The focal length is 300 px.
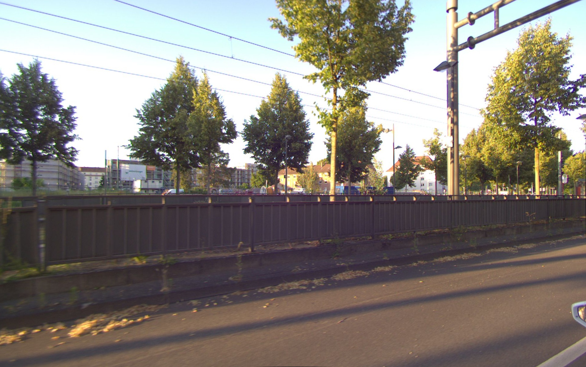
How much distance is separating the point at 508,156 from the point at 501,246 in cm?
2808

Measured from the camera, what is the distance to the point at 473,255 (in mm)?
7065

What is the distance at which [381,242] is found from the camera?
21.9 feet

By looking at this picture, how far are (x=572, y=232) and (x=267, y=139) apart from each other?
22372 mm

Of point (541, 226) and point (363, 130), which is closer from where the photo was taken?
point (541, 226)

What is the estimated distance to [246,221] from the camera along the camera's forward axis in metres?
5.20

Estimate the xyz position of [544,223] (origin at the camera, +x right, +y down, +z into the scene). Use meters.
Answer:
(8.86, 1.28, 10.68)

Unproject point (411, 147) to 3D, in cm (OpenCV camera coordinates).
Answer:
(1614, -506, 4175)

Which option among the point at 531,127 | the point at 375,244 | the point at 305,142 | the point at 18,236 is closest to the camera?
the point at 18,236

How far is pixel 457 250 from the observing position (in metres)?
7.15

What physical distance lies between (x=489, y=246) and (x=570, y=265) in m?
1.68

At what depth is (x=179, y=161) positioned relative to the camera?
26.6 metres

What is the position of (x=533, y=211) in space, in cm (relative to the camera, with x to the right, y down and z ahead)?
(844, 87, 1062)

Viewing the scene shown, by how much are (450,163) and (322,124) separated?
412 cm

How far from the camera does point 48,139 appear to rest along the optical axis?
69.2 ft

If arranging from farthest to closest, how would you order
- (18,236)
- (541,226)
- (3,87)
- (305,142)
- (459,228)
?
1. (305,142)
2. (3,87)
3. (541,226)
4. (459,228)
5. (18,236)

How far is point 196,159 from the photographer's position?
27836 mm

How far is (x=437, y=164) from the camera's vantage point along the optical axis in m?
26.9

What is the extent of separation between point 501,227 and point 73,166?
28766mm

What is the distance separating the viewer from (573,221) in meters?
12.0

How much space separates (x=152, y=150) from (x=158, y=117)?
4.11 m

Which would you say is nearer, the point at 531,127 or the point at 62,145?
the point at 531,127
